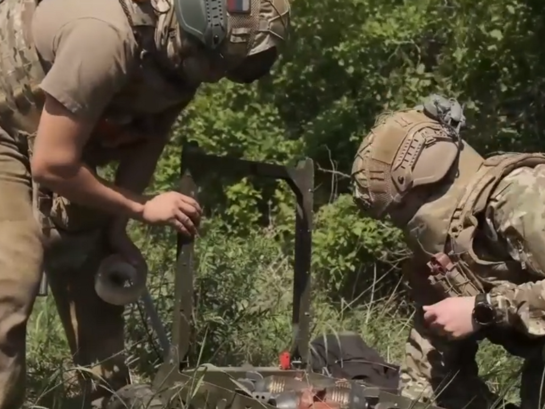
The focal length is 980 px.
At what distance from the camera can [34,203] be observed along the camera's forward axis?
292 cm

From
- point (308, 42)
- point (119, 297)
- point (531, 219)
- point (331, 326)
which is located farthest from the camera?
point (308, 42)

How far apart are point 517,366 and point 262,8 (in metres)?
2.12

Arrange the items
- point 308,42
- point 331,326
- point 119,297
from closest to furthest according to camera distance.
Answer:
point 119,297, point 331,326, point 308,42

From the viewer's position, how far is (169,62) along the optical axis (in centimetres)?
263

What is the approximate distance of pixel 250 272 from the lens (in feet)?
16.8

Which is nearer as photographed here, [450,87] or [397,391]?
[397,391]

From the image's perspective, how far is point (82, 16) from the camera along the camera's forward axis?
8.41 ft

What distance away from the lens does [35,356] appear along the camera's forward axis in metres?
4.27

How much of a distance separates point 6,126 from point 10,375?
29.2 inches

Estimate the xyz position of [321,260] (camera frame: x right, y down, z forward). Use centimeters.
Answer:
(28, 32, 563)

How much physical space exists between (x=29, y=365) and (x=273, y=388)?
5.69 ft

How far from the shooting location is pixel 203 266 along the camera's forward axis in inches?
194

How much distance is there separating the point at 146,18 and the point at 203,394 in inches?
40.3

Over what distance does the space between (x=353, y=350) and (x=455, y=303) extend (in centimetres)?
75

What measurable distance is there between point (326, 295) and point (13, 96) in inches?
123

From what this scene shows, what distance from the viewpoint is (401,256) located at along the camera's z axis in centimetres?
547

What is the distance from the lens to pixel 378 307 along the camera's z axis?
17.4 ft

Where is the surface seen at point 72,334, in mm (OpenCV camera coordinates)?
(-694, 451, 3389)

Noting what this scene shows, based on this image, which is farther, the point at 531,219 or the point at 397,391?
the point at 397,391

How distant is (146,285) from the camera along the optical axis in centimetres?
329

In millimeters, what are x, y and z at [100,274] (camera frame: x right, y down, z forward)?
(-536, 219, 3054)

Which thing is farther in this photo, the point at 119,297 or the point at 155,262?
the point at 155,262
